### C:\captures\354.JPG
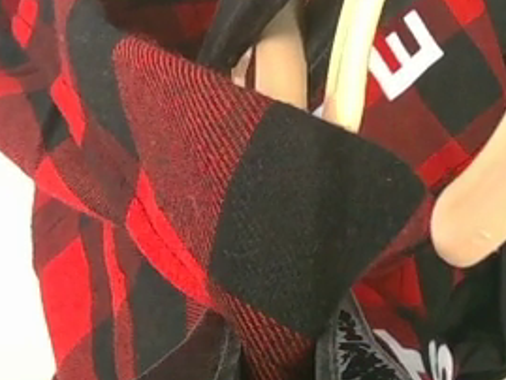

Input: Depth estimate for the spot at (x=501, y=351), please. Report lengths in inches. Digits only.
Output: 15.9
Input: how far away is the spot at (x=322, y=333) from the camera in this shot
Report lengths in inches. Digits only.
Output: 4.3
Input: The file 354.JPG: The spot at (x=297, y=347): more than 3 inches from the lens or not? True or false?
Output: true
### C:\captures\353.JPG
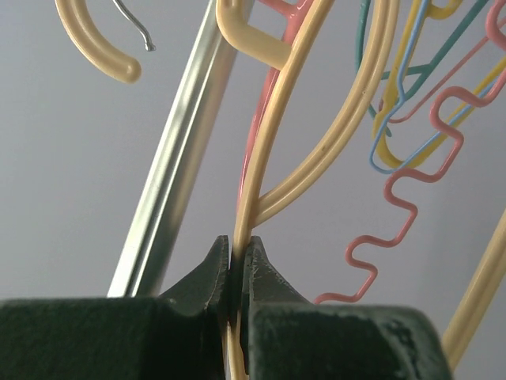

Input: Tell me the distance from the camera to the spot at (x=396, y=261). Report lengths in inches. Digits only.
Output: 17.8
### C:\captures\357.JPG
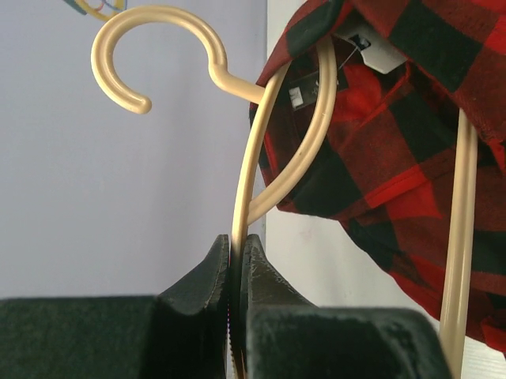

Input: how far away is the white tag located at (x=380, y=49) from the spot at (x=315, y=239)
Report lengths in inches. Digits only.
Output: 14.7
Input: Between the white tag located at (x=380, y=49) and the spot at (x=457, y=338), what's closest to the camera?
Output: spot at (x=457, y=338)
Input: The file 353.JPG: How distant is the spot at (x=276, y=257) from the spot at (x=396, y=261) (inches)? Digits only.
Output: 7.0
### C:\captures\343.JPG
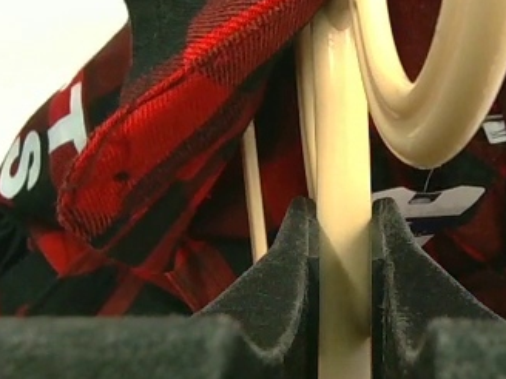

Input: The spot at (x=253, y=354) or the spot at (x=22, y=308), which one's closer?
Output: spot at (x=253, y=354)
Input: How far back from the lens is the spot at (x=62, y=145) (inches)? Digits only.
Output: 9.7
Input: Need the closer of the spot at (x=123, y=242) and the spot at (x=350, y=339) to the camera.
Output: spot at (x=350, y=339)
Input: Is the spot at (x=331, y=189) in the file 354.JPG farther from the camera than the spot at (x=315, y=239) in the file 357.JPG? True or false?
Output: false
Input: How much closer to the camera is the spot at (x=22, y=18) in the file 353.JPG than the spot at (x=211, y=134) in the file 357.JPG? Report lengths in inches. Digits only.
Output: 8.1
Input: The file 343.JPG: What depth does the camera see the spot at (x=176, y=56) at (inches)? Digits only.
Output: 4.5
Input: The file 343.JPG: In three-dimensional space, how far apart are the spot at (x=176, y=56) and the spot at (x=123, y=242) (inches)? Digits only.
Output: 2.1
